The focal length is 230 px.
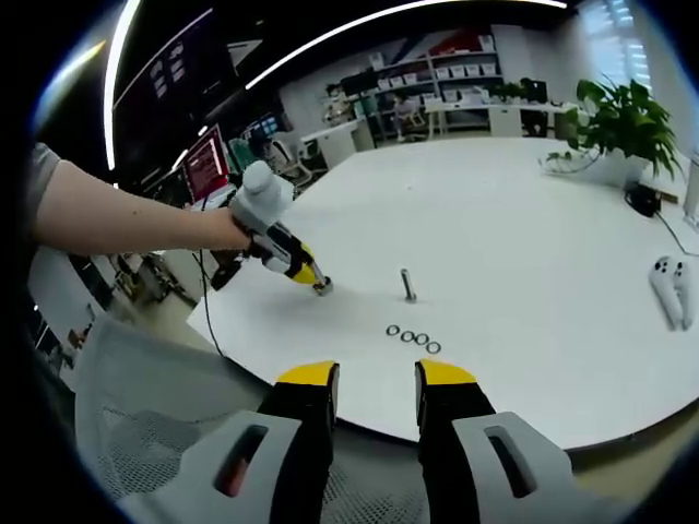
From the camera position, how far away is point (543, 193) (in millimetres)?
432

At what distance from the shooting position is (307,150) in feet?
11.361

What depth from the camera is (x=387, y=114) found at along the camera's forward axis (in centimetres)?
406.6

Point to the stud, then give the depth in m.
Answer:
(409, 285), 0.316 m

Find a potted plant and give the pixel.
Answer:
(617, 121)

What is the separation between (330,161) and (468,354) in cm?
363.1

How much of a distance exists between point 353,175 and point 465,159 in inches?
17.59

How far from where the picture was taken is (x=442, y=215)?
481 mm

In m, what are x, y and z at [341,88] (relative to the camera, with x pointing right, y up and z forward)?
(-0.459, 3.067, 3.274)

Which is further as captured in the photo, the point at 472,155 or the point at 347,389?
the point at 472,155

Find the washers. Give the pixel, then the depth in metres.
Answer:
(414, 338), 0.285 metres

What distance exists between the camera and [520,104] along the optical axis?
1987mm

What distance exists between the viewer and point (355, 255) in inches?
18.31

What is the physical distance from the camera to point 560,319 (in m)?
0.219

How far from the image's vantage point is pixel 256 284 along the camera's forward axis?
19.92 inches

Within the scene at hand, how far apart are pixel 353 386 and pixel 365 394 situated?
0.065 ft

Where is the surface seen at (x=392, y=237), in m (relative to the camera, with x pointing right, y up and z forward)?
(0.053, 0.049, 0.475)

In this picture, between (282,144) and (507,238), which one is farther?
(282,144)

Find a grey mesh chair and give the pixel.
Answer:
[143,436]

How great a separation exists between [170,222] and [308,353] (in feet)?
0.867

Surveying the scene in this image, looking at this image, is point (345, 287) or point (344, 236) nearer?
point (345, 287)
